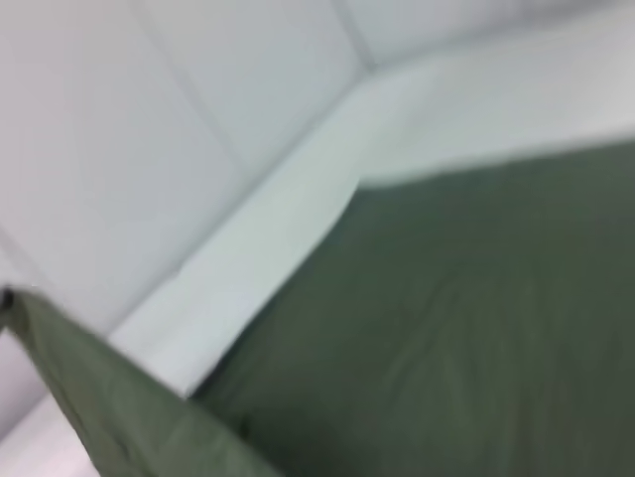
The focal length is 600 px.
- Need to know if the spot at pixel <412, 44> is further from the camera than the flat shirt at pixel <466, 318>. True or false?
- true
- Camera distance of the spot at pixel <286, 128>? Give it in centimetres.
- 120.6 cm
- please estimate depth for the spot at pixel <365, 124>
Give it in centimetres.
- 108.0 cm
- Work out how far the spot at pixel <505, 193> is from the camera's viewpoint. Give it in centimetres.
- 65.5 cm
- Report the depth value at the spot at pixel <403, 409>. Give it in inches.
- 19.1 in
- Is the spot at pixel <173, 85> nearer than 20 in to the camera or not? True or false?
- false
